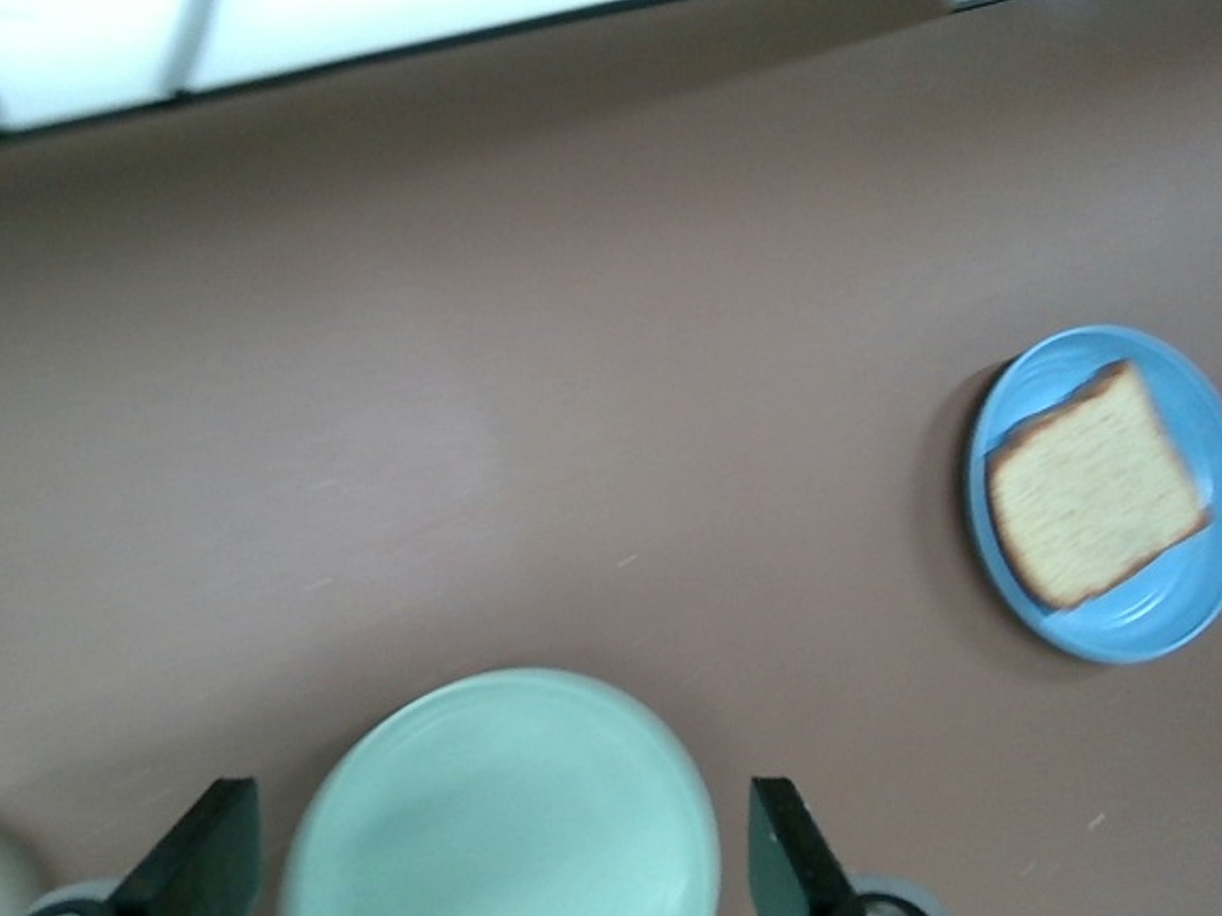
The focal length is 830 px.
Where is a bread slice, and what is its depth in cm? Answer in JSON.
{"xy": [1092, 484], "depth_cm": 47.7}
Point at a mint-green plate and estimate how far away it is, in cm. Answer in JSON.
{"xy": [516, 831], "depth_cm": 40.3}
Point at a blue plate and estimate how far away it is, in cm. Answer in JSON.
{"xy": [1163, 606], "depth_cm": 49.7}
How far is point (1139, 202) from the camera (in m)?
0.546
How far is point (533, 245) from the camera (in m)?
0.444
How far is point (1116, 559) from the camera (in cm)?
48.1
